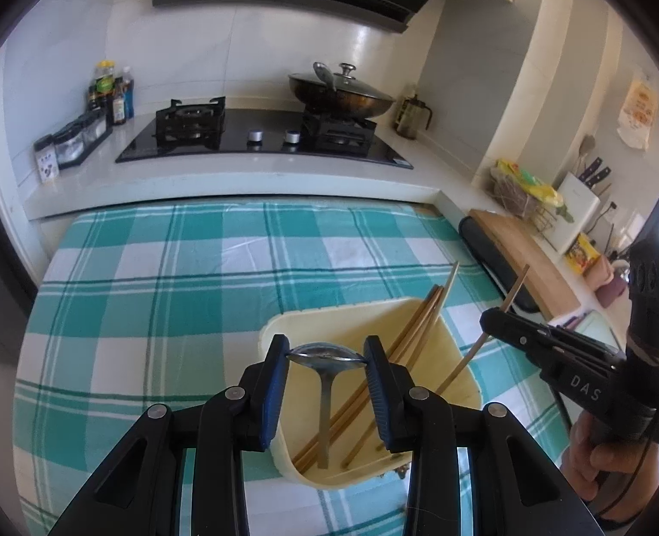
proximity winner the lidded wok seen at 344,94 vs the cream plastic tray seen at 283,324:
cream plastic tray
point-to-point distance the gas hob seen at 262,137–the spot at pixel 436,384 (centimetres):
62.5
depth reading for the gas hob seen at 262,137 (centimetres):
58.4
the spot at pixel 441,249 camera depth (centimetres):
53.1
